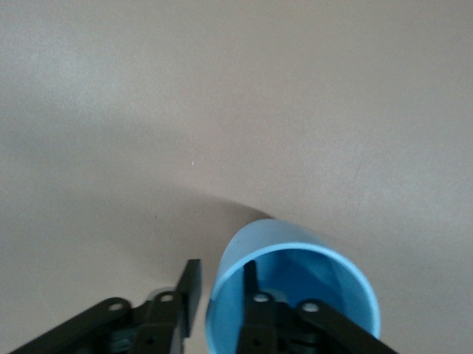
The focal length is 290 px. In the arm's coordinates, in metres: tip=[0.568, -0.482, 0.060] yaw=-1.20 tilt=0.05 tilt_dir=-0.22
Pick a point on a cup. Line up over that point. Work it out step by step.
Cup: at (295, 265)
Spot straight below the gripper: (220, 288)
Gap right in the image ≈ 0.053 m
Gap up in the image ≈ -0.004 m
Image right, in the arm's axes = (cos(yaw), sin(yaw)) = (cos(-1.20), sin(-1.20)) = (0.362, -0.932)
Image up, in the arm's axes = (-sin(yaw), cos(yaw)) = (0.932, 0.362)
Move = gap right × image right + gap up × image up = 0.053 × (0.362, -0.932) + (-0.004) × (0.932, 0.362) = (0.015, -0.051) m
Target = tip + move = (0.568, -0.482) + (0.015, -0.051) = (0.583, -0.533) m
Length of the move = √(0.015² + (-0.051)²) = 0.053 m
Lined up already (within 0.02 m)? 0.053 ≥ 0.02, so no
